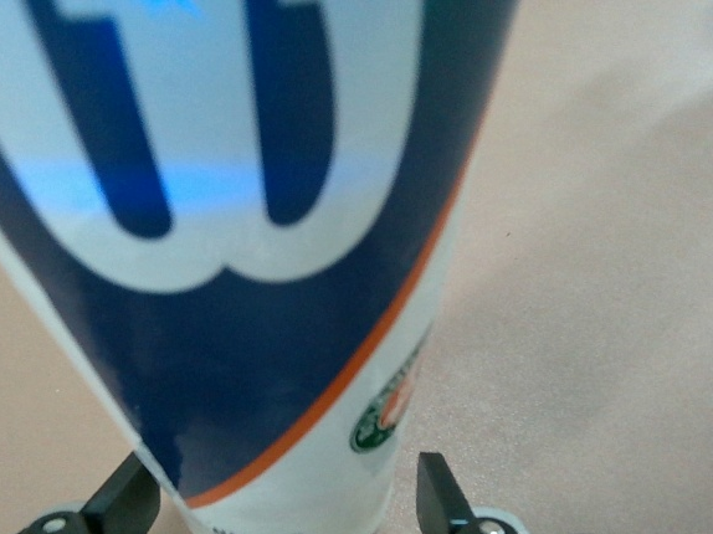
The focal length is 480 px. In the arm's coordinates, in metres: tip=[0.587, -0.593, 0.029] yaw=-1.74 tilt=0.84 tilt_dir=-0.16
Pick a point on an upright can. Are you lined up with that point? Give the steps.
Upright can: pixel (280, 248)
Spot straight below the gripper: (289, 485)
Gap right in the picture ≈ 0.007 m
Gap up in the picture ≈ -0.012 m, after correcting for the viewing angle (in raw pixels, the point is above the landing spot)
Picture right, in the arm's axes = (cos(yaw), sin(yaw)) = (cos(-1.74), sin(-1.74)) = (-0.168, -0.986)
Picture up, in the arm's axes = (-sin(yaw), cos(yaw)) = (0.986, -0.168)
Move = gap right * picture right + gap up * picture up = 0.007 * (-0.168, -0.986) + (-0.012) * (0.986, -0.168) = (-0.013, -0.005) m
Target = tip + move = (0.587, -0.593) + (-0.013, -0.005) = (0.574, -0.598) m
Distance to move = sqrt((-0.013)^2 + (-0.005)^2) = 0.014 m
Lined up (within 0.02 m)? 0.014 < 0.02, so yes
